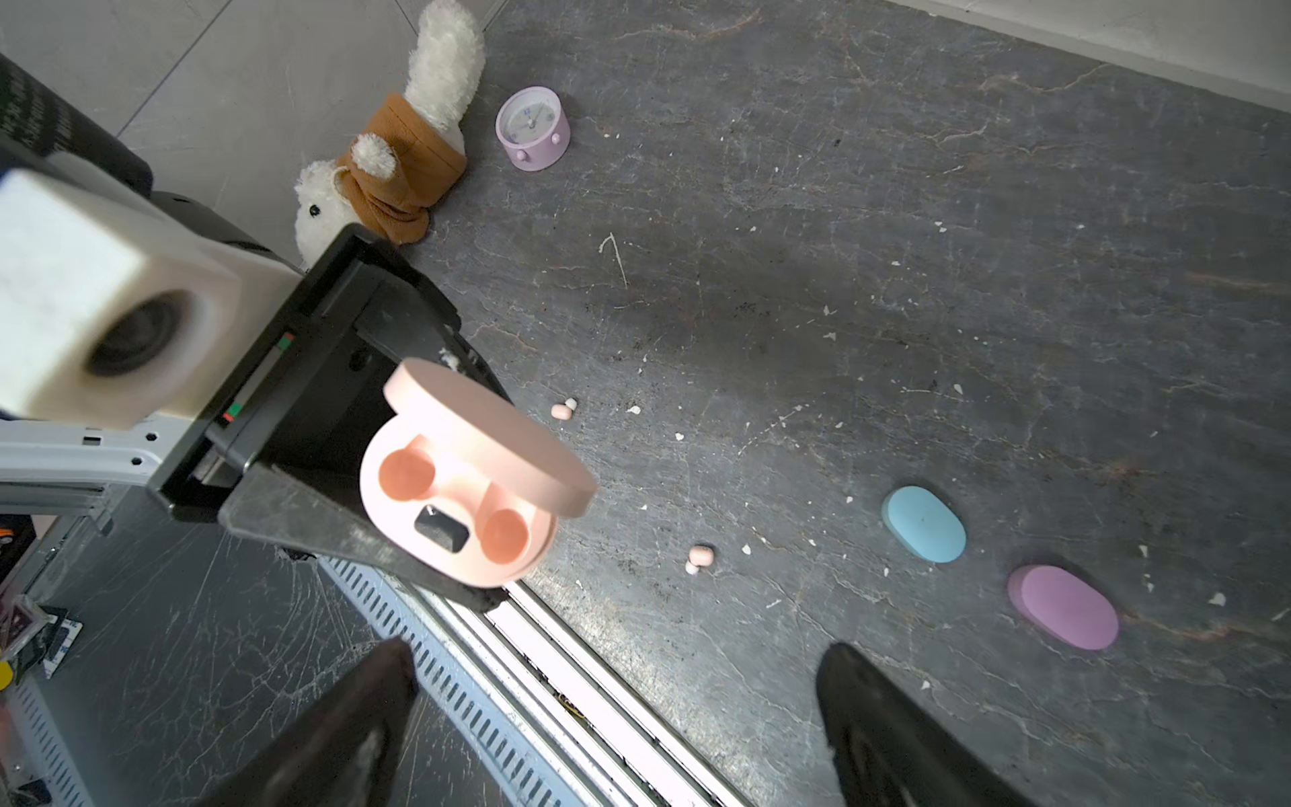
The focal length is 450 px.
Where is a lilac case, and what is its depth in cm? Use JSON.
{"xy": [1063, 606], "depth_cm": 32.3}
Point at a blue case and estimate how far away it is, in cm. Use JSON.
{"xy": [923, 523], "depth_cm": 35.5}
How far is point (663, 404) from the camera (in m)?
0.45
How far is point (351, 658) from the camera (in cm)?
45.8
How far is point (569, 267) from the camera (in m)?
0.51
